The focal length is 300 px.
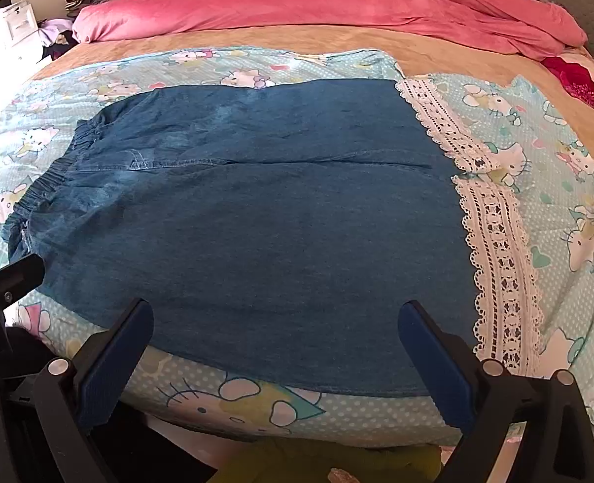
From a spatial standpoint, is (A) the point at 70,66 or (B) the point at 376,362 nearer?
(B) the point at 376,362

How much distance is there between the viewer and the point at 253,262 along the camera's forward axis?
0.719 ft

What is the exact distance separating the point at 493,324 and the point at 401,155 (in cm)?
18.8

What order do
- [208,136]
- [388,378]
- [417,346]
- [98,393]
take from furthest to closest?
[208,136]
[388,378]
[417,346]
[98,393]

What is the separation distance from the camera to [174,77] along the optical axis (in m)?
0.439

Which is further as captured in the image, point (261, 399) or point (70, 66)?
point (70, 66)

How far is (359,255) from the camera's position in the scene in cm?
22.2

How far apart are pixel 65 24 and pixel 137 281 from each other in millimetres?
2071

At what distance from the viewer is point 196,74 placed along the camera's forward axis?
439mm

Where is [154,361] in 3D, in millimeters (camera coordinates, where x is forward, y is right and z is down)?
(188, -100, 88)

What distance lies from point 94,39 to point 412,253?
113.9 centimetres

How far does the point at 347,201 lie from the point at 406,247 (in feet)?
0.209

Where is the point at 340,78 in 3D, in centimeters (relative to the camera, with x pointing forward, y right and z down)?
(39.9, 6.9, -23.9)

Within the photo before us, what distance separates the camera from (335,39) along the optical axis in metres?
0.553

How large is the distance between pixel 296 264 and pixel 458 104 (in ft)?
1.234

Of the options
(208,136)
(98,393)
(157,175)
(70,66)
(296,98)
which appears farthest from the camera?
(70,66)

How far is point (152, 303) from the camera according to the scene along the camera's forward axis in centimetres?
19.7

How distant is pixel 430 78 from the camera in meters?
0.417

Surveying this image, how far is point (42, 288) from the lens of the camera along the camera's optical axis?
18.9 cm

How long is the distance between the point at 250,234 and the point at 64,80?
2.282ft

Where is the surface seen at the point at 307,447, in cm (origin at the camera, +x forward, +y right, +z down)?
(20.5, 1.1, 16.8)

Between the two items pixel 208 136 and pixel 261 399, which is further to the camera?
pixel 208 136

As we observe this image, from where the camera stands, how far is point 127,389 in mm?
185
